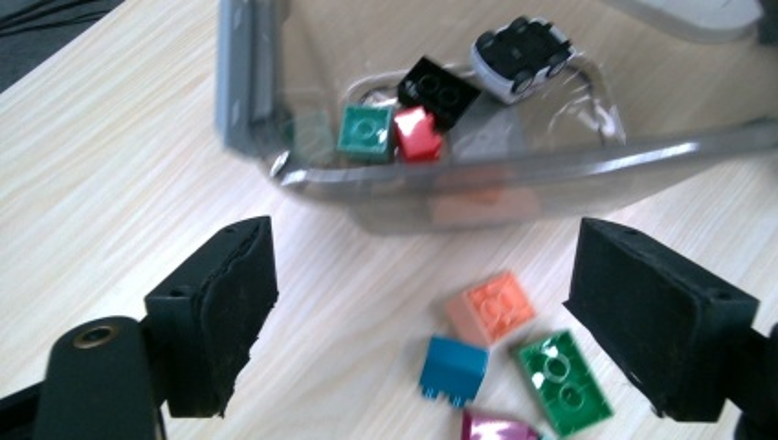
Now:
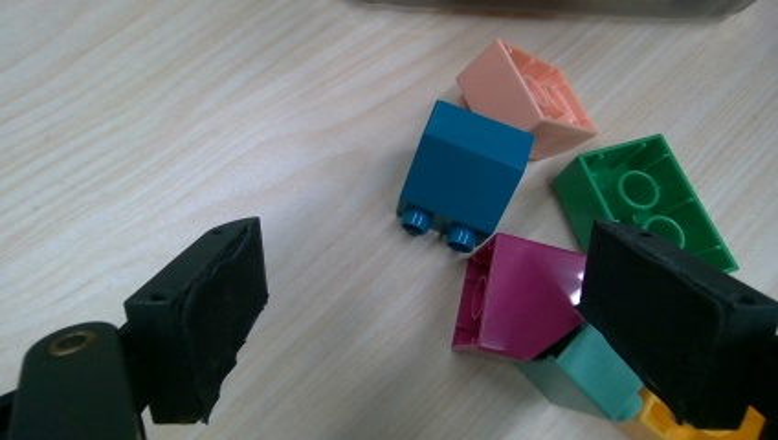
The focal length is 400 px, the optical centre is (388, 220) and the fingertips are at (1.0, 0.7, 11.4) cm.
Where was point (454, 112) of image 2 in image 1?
[443, 343]
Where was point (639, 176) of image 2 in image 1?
[556, 359]
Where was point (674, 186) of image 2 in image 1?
[578, 363]
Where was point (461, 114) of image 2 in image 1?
[447, 344]
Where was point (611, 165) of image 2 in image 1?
[541, 351]
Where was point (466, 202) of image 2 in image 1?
[456, 387]
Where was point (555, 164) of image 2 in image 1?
[511, 338]
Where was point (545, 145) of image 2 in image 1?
[501, 333]
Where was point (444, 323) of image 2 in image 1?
out of view
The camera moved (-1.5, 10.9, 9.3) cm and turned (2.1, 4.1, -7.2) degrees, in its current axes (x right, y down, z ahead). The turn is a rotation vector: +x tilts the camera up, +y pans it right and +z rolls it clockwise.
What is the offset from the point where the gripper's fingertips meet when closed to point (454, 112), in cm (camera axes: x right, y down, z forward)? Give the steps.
Match in image 1: (443, 343)
Lens distortion: small
Corrected for the turn = (443, 343) rotated by (-2.1, -4.1, 7.2) degrees = (398, 363)
Disparity in y = 363 - 112 = 251 px
Pixels from centre = 363 - 220 = 143 px
Depth = (focal length * move down - pixels from centre * move ahead) / disparity = (400 * 10.9 - 143 * 9.3) / 251 = (4360 - 1329.9) / 251 = 3030.1 / 251 = 12.1 cm
Right of the camera = (x - centre x) * depth / focal length = (454 - 388) * 12.1 / 400 = 2.0 cm
Down from the camera = (y - centre y) * depth / focal length = (112 - 220) * 12.1 / 400 = -3.3 cm
From the fingertips = (right, down, depth) - fingertips = (2.0, -3.3, 12.1) - (1.0, 0.7, 11.4) = (1.0, -4.0, 0.7) cm
Is that point where the fingertips would close? no
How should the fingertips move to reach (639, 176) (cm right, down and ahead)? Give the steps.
Match in image 1: (556, 359)
Lens distortion: small
Corrected for the turn = (556, 359) rotated by (-2.1, -4.1, 7.2) degrees = (506, 390)
Disparity in y = 390 - 176 = 214 px
Pixels from centre = 390 - 220 = 170 px
Depth = (focal length * move down - pixels from centre * move ahead) / disparity = (400 * 10.9 - 170 * 9.3) / 214 = (4360 - 1581) / 214 = 2779 / 214 = 13.0 cm
Right of the camera = (x - centre x) * depth / focal length = (639 - 388) * 13.0 / 400 = 8.2 cm
Down from the camera = (y - centre y) * depth / focal length = (176 - 220) * 13.0 / 400 = -1.4 cm
From the fingertips = (right, down, depth) - fingertips = (8.2, -1.4, 13.0) - (1.0, 0.7, 11.4) = (7.2, -2.1, 1.6) cm
Is that point where the fingertips would close? no
